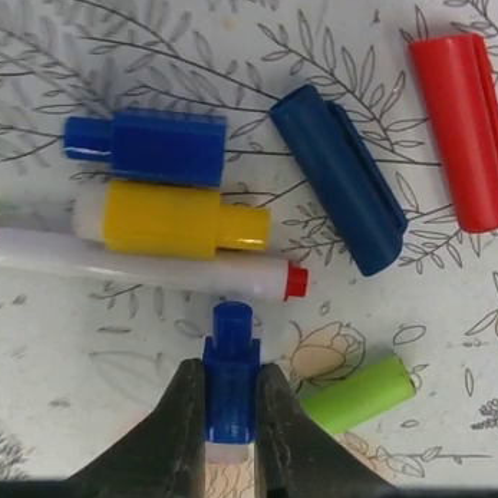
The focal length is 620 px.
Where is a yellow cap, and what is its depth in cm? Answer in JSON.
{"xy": [175, 220], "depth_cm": 13.0}
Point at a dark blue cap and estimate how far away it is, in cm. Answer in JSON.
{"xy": [337, 178], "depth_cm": 12.8}
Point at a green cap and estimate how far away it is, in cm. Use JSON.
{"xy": [359, 393], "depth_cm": 15.2}
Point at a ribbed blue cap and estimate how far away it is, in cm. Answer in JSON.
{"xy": [147, 147], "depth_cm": 12.6}
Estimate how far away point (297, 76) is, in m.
0.13
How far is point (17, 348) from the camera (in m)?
0.16
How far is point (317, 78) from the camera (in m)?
0.13
